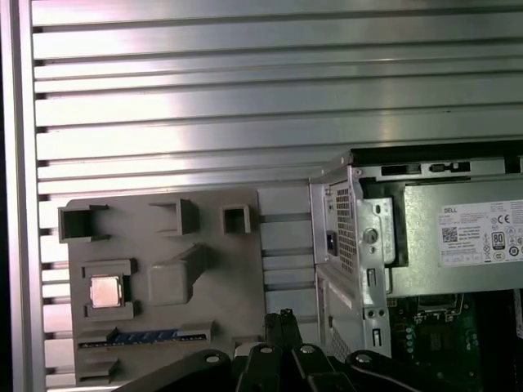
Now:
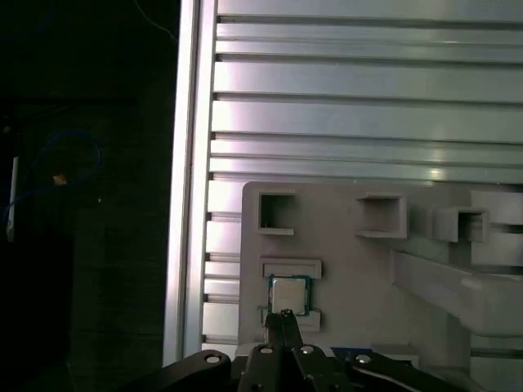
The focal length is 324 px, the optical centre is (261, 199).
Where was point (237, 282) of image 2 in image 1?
[68, 285]
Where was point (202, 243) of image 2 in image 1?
[38, 256]
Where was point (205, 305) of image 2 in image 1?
[45, 307]
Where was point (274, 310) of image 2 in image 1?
[96, 305]
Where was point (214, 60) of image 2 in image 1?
[35, 98]
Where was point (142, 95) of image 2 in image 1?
hidden
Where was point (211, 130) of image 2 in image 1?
[37, 159]
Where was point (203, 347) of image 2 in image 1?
[45, 343]
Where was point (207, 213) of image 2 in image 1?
[40, 229]
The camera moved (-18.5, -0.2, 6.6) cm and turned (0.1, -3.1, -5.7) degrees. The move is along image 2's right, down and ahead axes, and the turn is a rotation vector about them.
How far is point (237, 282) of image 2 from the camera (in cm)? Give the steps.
Same point in image 1: (68, 285)
Lens distortion: small
With the camera's turn undone = (68, 285) rotated by (-0.1, 3.1, 5.7) degrees = (84, 265)
Shift in x = 84 − 237 = -153 px
Pixels from centre = 84 − 261 = -177 px
Depth = (focal length × move right − pixels from centre × move ahead) / shift = (324 × (-18.5) − (-177) × 6.6) / (-153) = (-5994 − (-1168.2)) / (-153) = -4825.8 / (-153) = 31.5 cm
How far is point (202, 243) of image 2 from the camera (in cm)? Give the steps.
Same point in image 1: (38, 256)
Lens distortion: small
With the camera's turn undone = (38, 256) rotated by (-0.1, 3.1, 5.7) degrees = (59, 234)
Shift in x = 59 − 202 = -143 px
Pixels from centre = 59 − 261 = -202 px
Depth = (focal length × move right − pixels from centre × move ahead) / shift = (324 × (-18.5) − (-202) × 6.6) / (-143) = (-5994 − (-1333.2)) / (-143) = -4660.8 / (-143) = 32.6 cm
